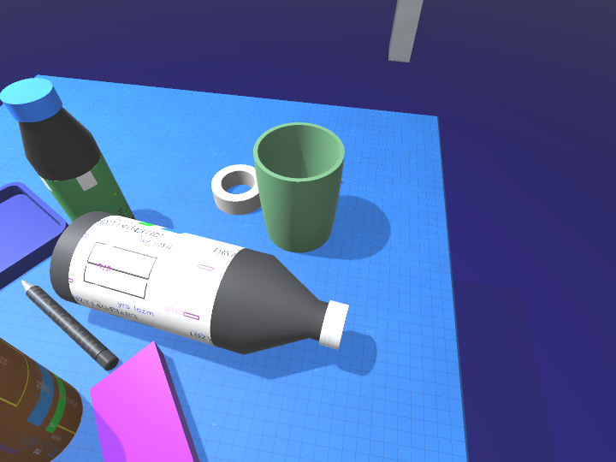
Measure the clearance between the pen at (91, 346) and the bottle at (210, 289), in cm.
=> 1.2
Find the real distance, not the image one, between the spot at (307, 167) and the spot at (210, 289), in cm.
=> 14.9
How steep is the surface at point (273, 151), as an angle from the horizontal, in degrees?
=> 89
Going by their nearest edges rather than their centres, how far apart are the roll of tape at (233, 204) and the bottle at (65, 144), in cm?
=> 7.3
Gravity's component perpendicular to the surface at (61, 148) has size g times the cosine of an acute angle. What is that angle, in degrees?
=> 71
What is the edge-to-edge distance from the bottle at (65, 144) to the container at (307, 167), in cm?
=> 11.4
